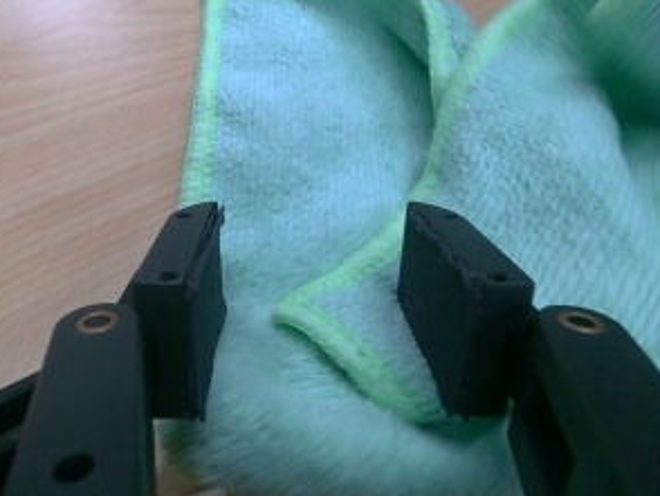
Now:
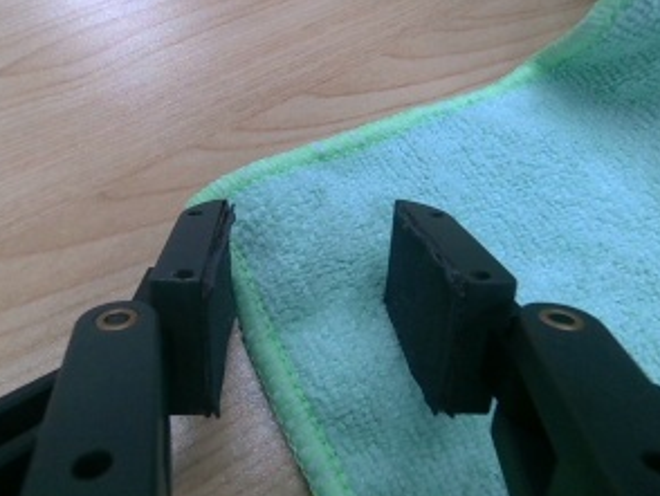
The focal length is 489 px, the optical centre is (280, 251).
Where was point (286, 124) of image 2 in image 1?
[163, 9]
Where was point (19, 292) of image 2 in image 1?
out of view
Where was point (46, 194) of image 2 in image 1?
out of view
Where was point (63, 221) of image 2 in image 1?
out of view
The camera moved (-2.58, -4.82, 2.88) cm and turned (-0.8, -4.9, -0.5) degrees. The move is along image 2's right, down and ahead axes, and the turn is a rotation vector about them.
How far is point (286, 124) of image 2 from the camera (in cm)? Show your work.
Same point in image 1: (163, 9)
Lens distortion: small
Without the rotation = (163, 9) rotated by (0.8, 4.9, 0.5) degrees = (208, 4)
Shift in y = 4 − 124 = -120 px
Pixels from centre = 4 − 251 = -247 px
Depth = (focal length × move down − pixels from centre × move ahead) / shift = (489 × (-4.82) − (-247) × 2.88) / (-120) = (-2356.98 − (-711.36)) / (-120) = -1645.62 / (-120) = 13.7 cm
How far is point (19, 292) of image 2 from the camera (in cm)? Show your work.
Same point in image 1: out of view, so can't triangulate
Depth by eye ≈ 10.9 cm
